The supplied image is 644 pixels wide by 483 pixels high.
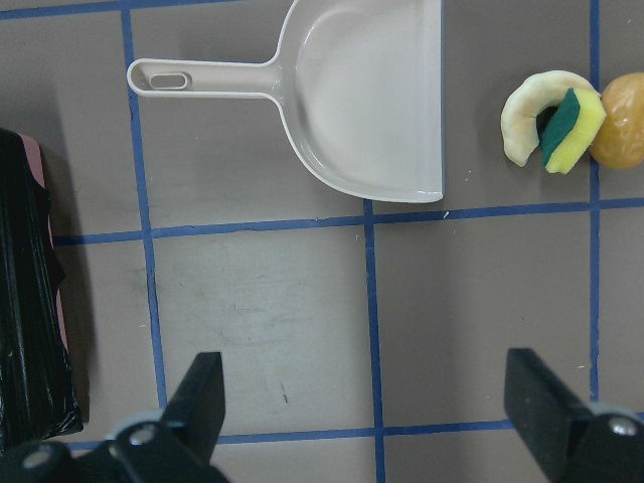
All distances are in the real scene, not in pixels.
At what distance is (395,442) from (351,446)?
49 millimetres

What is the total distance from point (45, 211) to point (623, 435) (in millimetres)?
518

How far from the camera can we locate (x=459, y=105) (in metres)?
0.484

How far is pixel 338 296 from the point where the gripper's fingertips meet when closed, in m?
0.348

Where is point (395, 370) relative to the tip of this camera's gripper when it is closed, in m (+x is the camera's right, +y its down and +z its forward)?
(0.061, 0.104, 0.355)

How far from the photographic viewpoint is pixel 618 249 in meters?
0.498

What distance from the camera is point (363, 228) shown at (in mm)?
498

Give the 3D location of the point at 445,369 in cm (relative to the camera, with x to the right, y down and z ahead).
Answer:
(12.6, 14.2, 51.4)

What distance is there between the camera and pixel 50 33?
481 millimetres

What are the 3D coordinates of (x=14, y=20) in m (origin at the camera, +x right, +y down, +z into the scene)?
(-0.324, -0.225, 0.479)

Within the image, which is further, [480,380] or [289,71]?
[480,380]

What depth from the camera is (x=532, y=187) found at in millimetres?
492

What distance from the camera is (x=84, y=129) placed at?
1.609ft

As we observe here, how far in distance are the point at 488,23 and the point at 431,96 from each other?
0.095m

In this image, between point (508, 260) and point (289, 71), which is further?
point (508, 260)

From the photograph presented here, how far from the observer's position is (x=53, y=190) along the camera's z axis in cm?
49.8

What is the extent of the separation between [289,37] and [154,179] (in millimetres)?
201

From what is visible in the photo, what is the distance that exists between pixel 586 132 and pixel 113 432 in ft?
1.792

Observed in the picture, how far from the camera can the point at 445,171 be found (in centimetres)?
49.1

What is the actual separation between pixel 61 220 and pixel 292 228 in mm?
246

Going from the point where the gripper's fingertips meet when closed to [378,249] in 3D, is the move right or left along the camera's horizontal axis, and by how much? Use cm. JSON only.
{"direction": "right", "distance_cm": 4.0}

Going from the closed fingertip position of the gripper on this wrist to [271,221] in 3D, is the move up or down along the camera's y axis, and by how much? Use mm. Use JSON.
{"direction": "up", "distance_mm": 58}

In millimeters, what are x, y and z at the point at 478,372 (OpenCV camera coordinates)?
(162, 145, 514)

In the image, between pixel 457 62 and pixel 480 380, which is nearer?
pixel 457 62

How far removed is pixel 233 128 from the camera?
1.604 ft
